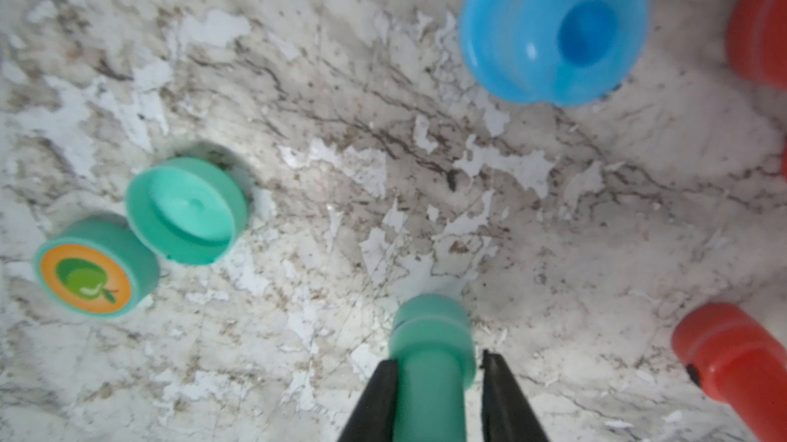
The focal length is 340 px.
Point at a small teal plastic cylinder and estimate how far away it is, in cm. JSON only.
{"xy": [440, 437], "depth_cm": 7.0}
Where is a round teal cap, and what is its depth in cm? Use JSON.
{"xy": [186, 207], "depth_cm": 8.9}
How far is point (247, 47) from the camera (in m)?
0.08
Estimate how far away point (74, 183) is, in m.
0.09
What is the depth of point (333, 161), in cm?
8.7
